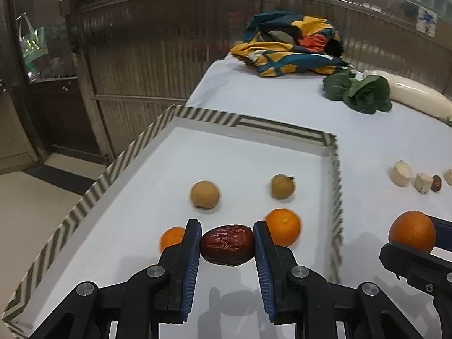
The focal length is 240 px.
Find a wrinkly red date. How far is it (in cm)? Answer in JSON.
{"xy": [225, 246], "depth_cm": 10.8}
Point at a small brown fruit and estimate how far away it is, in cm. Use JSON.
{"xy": [282, 185], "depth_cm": 22.7}
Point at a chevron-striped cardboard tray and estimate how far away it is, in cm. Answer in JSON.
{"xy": [106, 239], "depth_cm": 19.8}
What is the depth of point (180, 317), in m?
0.066
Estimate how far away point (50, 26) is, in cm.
88.8
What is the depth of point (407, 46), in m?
0.500
